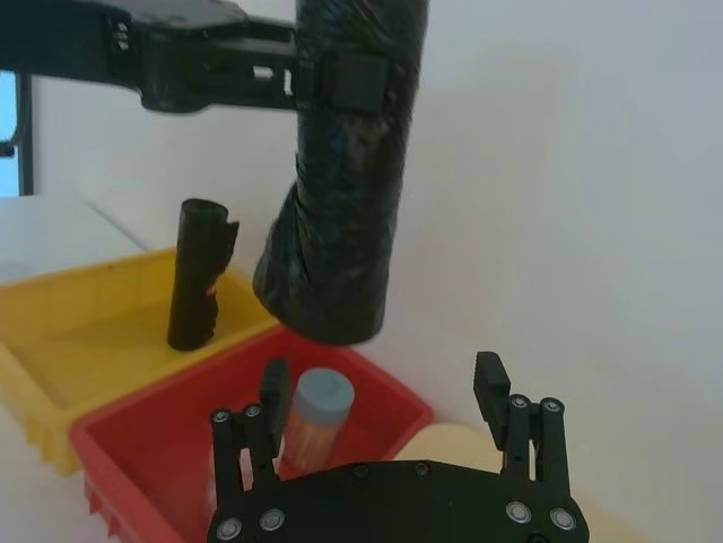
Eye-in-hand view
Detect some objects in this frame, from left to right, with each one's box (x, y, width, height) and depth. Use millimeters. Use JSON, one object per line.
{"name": "yellow plastic bin", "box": [0, 250, 276, 224], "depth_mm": 444}
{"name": "red plastic bin", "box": [71, 327, 362, 216], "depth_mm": 361}
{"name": "clear jar with gray lid", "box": [285, 368, 70, 105], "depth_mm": 369}
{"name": "beige round object", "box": [395, 424, 257, 119], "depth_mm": 398}

